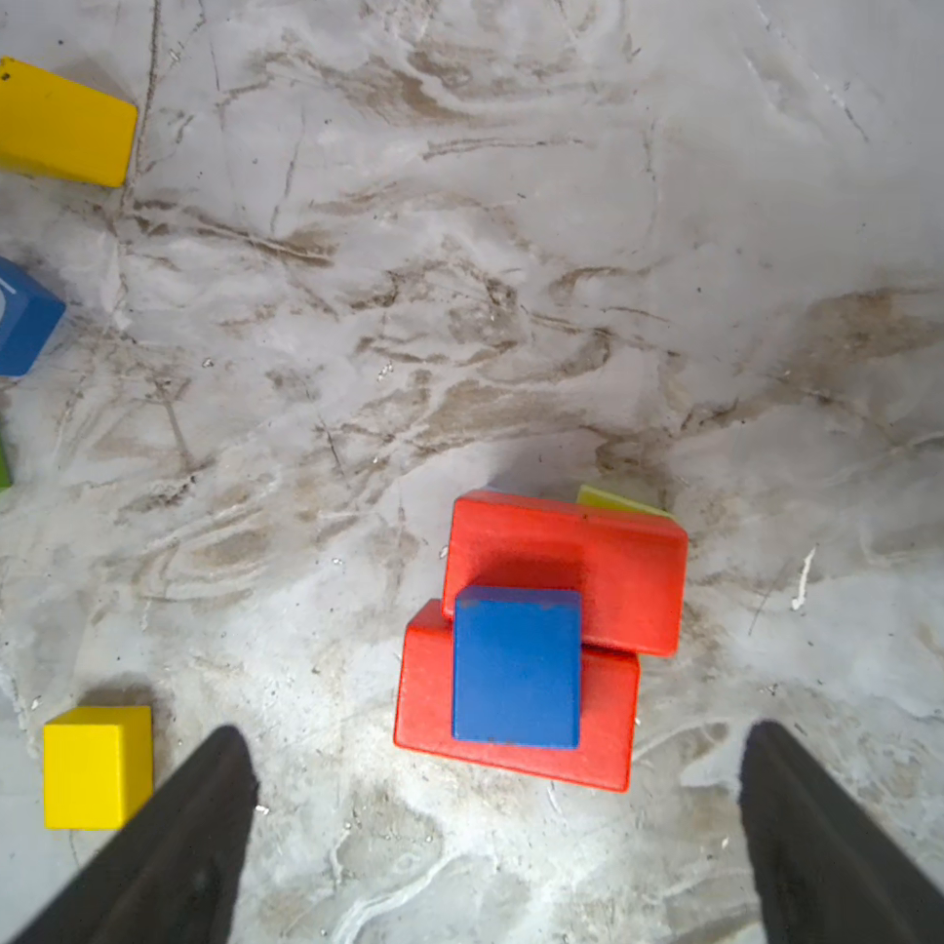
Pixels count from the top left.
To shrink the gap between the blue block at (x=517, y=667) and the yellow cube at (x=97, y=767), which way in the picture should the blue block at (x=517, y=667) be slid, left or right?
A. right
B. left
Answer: B. left
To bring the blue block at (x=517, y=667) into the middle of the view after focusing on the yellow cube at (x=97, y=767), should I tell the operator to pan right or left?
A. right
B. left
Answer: A. right
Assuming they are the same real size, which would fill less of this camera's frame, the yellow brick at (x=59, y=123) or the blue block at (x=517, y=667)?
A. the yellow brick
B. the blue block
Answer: A. the yellow brick
